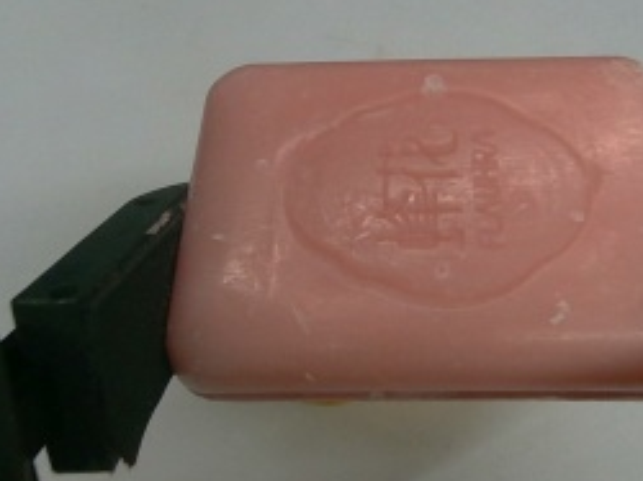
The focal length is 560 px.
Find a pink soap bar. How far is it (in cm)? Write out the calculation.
Location: (443, 235)
Edges: (441, 63), (445, 395)
Size in pixels = √((445 − 441)² + (395 − 63)²) = 332 px
Actual size ≈ 4.7 cm
Depth = focal length × actual size ÷ size in pixels = 560 × 4.7 ÷ 332 = 7.9 cm
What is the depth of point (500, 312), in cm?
7.0
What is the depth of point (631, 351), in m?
0.069
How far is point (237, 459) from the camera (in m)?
0.183
